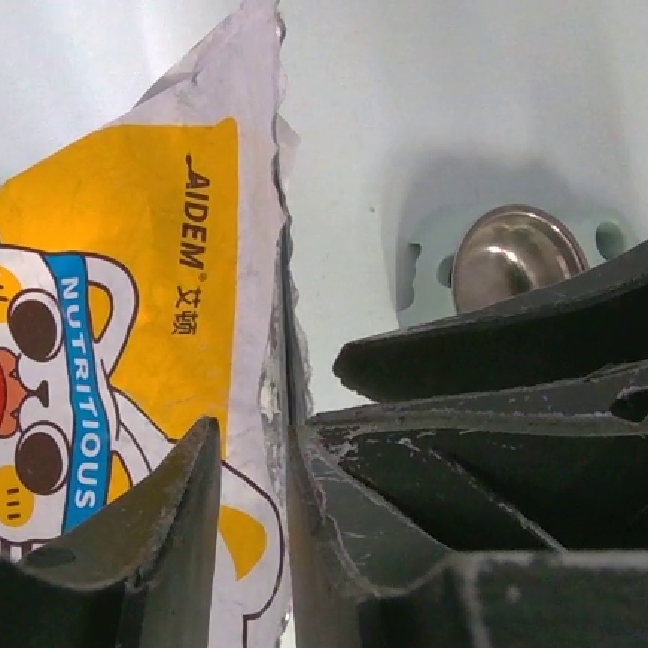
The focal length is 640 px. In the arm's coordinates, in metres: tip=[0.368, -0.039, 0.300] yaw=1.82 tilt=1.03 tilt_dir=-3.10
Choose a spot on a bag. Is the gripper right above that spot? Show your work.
Bag: at (97, 341)
Going straight down, the gripper lands at: (106, 431)
Error right in the picture ≈ -0.027 m
Error up in the picture ≈ 0.031 m
Picture right, in the arm's axes = (cos(yaw), sin(yaw)) = (cos(1.82), sin(1.82)) = (-0.247, 0.969)
Picture up, in the arm's axes = (-sin(yaw), cos(yaw)) = (-0.969, -0.247)
Move = error right × picture right + error up × picture up = -0.027 × (-0.247, 0.969) + 0.031 × (-0.969, -0.247) = (-0.023, -0.034) m
New position = tip + move = (0.368, -0.039) + (-0.023, -0.034) = (0.345, -0.073) m
Length of the move = √((-0.023)² + (-0.034)²) = 0.041 m
Lined up (within 0.02 m)? 0.041 ≥ 0.02, so no
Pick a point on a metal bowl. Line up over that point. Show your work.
Metal bowl: at (513, 253)
Going straight down, the gripper lands at: (106, 431)
Error right in the picture ≈ 0.322 m
Error up in the picture ≈ 0.145 m
Picture right, in the arm's axes = (cos(yaw), sin(yaw)) = (cos(1.82), sin(1.82)) = (-0.247, 0.969)
Picture up, in the arm's axes = (-sin(yaw), cos(yaw)) = (-0.969, -0.247)
Move = error right × picture right + error up × picture up = 0.322 × (-0.247, 0.969) + 0.145 × (-0.969, -0.247) = (-0.220, 0.276) m
New position = tip + move = (0.368, -0.039) + (-0.220, 0.276) = (0.148, 0.237) m
Length of the move = √((-0.220)² + 0.276²) = 0.353 m
Already lined up (within 0.02 m)? 0.353 ≥ 0.02, so no
